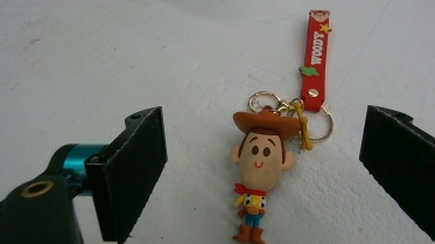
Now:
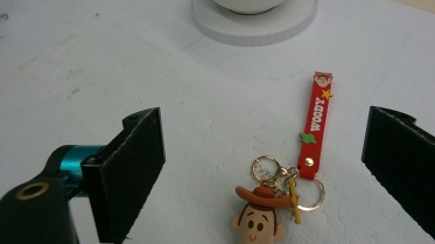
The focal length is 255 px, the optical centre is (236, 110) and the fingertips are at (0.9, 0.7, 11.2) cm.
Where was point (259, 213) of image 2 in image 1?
[264, 137]
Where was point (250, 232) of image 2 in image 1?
[254, 159]
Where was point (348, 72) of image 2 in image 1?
[344, 13]
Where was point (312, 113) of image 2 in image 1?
[311, 47]
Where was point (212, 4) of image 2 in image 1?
out of view
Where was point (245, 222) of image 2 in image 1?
[248, 149]
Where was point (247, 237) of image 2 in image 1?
[252, 165]
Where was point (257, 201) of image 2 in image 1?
[261, 123]
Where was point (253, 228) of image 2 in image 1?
[258, 154]
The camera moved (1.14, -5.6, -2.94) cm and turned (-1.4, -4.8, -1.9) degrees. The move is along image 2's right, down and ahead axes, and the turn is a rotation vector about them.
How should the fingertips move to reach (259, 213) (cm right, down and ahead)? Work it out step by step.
Same point in image 1: (264, 137)
Lens distortion: small
Without the rotation = (264, 137) rotated by (1.4, 4.8, 1.9) degrees = (285, 132)
Shift in y = 132 - 213 = -81 px
Pixels from centre = 132 - 110 = 22 px
Depth = (focal length * move down - pixels from centre * move ahead) / shift = (255 * (-5.6) - 22 * (-2.94)) / (-81) = (-1428 - (-64.68)) / (-81) = -1363.32 / (-81) = 16.8 cm
Right of the camera = (x - centre x) * depth / focal length = (259 - 236) * 16.8 / 255 = 1.5 cm
Down from the camera = (y - centre y) * depth / focal length = (213 - 110) * 16.8 / 255 = 6.8 cm
From the fingertips = (right, down, depth) - fingertips = (1.5, 6.8, 16.8) - (0.9, 0.7, 11.2) = (0.6, 6.1, 5.6) cm
Between the fingers? no
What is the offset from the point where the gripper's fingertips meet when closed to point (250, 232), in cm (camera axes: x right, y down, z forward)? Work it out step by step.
Same point in image 1: (254, 159)
Lens distortion: small
Without the rotation = (254, 159) rotated by (1.4, 4.8, 1.9) degrees = (274, 154)
Shift in y = 154 - 232 = -78 px
Pixels from centre = 154 - 110 = 44 px
Depth = (focal length * move down - pixels from centre * move ahead) / shift = (255 * (-5.6) - 44 * (-2.94)) / (-78) = (-1428 - (-129.36)) / (-78) = -1298.64 / (-78) = 16.6 cm
Right of the camera = (x - centre x) * depth / focal length = (250 - 236) * 16.6 / 255 = 0.9 cm
Down from the camera = (y - centre y) * depth / focal length = (232 - 110) * 16.6 / 255 = 7.9 cm
From the fingertips = (right, down, depth) - fingertips = (0.9, 7.9, 16.6) - (0.9, 0.7, 11.2) = (0.0, 7.2, 5.4) cm
Between the fingers? no
